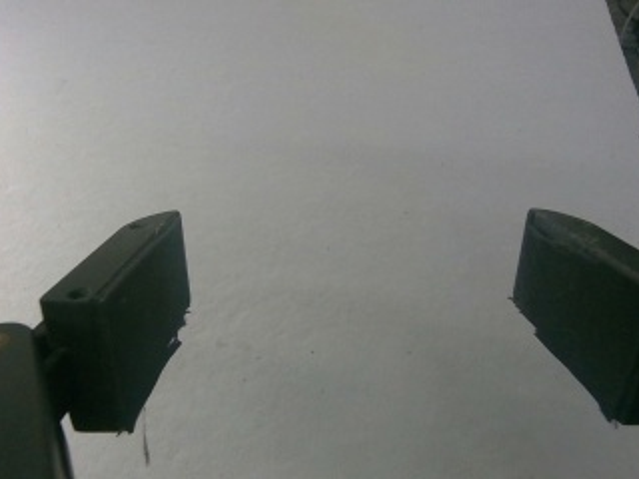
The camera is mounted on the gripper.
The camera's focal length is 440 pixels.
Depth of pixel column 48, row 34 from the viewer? 213 millimeters.
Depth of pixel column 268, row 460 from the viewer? 115 millimeters.
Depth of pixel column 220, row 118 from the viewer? 181 millimeters.
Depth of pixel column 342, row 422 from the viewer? 119 millimeters.
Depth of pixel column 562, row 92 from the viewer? 181 millimeters.
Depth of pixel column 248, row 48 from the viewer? 203 millimeters.
